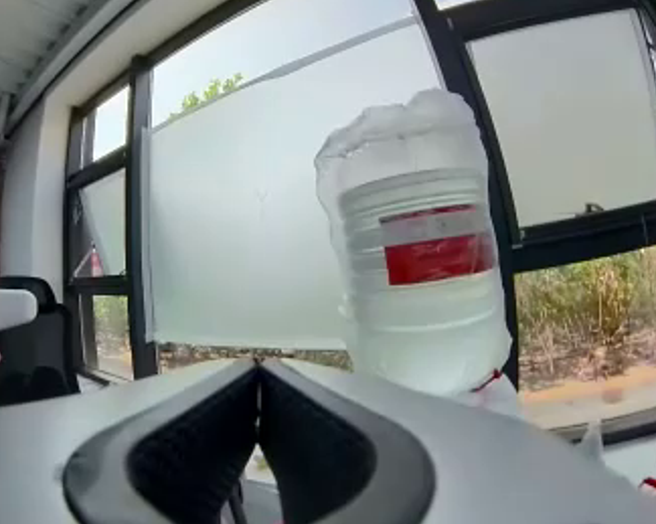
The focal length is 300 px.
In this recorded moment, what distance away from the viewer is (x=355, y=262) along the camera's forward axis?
48.6cm

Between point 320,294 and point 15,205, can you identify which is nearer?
point 320,294

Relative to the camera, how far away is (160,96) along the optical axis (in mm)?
1498

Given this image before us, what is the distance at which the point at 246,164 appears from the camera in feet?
4.25

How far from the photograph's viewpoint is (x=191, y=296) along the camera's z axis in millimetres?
1442

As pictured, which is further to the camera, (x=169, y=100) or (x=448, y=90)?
(x=169, y=100)

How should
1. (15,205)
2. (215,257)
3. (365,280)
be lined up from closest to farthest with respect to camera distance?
(365,280), (215,257), (15,205)

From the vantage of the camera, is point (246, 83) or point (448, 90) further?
point (246, 83)

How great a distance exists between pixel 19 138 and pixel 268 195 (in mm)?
2726

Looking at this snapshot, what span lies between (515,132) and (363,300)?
0.86 meters

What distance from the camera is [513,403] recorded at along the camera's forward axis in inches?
18.52

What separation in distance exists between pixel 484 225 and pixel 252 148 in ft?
3.65

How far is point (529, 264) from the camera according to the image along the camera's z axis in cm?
88.8

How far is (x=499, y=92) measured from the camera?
3.030 ft

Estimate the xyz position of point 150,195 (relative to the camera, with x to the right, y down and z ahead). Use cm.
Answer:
(-101.7, -37.3, 153.7)

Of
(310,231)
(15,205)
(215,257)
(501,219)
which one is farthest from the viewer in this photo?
(15,205)

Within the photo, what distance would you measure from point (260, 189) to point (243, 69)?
639mm

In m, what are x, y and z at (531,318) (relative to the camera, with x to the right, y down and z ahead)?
(0.727, 0.214, 1.047)

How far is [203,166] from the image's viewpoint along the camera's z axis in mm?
1384

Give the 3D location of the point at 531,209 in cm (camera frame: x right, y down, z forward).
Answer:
(64.5, -14.4, 90.7)

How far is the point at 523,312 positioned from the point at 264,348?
1.02 metres

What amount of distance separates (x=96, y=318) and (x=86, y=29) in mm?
2089

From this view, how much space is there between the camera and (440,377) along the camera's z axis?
0.45 m
